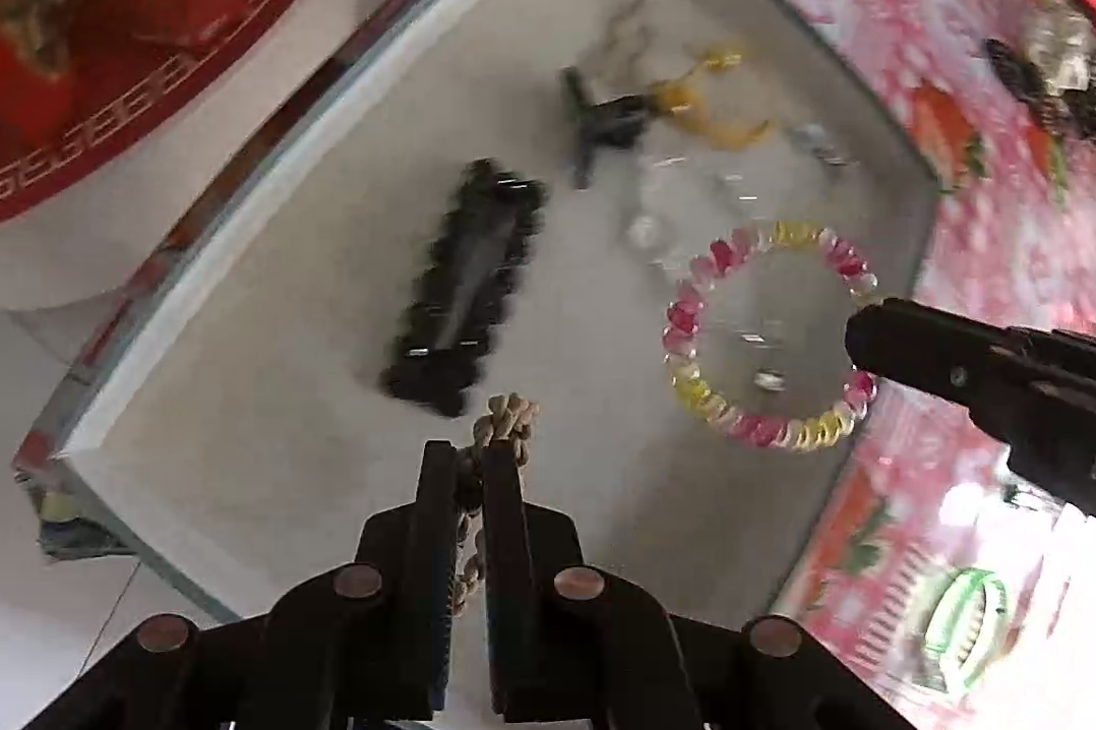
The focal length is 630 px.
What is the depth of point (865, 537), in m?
0.224
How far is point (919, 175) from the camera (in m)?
0.228
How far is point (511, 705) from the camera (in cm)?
6.5
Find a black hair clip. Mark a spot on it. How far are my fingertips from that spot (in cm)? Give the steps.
Where the fingertips would meet: pixel (469, 459), depth ~ 13.1 cm
Black hair clip: pixel (490, 229), depth ~ 19.1 cm
Ahead = object depth - fingertip depth = 19.1 - 13.1 = 6.0 cm
Right of the fingertips ~ 0.6 cm
Down from the fingertips ~ -5.5 cm
Distance = sqrt(ahead**2 + right**2 + down**2) = sqrt(6.0**2 + 0.6**2 + (-5.5)**2) = 8.2 cm
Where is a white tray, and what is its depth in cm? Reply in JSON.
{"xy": [241, 435], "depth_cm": 17.3}
